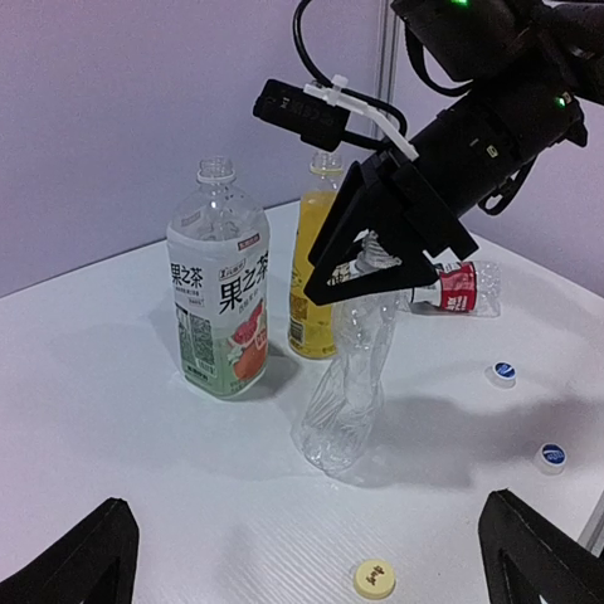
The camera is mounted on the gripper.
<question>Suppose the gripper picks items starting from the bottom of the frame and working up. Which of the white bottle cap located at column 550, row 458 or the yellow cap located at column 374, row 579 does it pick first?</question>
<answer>The yellow cap</answer>
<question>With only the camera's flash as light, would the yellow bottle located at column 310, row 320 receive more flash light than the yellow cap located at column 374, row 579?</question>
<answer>No</answer>
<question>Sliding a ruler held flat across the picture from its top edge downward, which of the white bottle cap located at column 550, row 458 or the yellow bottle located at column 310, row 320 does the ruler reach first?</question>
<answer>The yellow bottle</answer>
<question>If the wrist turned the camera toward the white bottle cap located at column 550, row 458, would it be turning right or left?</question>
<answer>Right</answer>
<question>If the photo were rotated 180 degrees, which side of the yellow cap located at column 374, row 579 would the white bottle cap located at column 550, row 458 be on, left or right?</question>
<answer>Left</answer>
